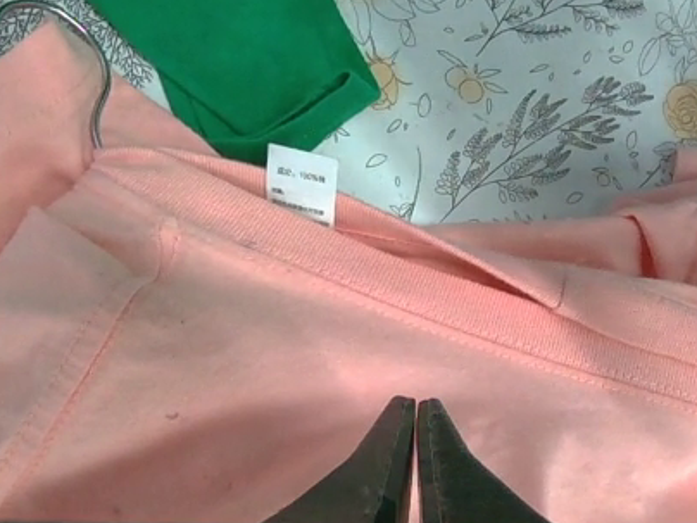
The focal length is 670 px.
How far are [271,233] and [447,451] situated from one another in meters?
0.12

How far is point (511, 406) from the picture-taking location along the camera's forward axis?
8.24 inches

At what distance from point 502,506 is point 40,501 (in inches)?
6.29

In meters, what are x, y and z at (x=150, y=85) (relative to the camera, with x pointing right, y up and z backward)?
(-0.070, 0.063, -0.257)

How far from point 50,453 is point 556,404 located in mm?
153

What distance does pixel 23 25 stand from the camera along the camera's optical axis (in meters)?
0.25

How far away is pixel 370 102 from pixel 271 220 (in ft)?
0.24

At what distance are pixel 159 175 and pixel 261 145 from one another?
0.141 feet

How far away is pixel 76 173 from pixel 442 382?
0.430ft

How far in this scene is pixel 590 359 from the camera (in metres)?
0.22

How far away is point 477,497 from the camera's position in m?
0.09

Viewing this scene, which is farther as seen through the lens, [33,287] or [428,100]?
[428,100]

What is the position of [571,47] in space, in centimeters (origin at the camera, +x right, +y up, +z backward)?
(9.6, 9.2, -28.9)

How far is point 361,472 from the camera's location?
0.10m

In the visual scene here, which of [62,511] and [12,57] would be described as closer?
[62,511]

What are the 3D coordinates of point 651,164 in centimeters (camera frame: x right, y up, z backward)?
(13.3, 4.3, -28.6)

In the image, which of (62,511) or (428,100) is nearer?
(62,511)

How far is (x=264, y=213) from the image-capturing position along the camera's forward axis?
217 mm

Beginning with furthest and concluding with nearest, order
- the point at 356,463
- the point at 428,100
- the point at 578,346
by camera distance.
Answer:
the point at 428,100 → the point at 578,346 → the point at 356,463

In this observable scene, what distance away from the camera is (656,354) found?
21.6 cm

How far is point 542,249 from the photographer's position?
243 millimetres

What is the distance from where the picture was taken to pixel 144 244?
0.687 feet

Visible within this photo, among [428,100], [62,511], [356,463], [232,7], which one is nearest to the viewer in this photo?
[356,463]
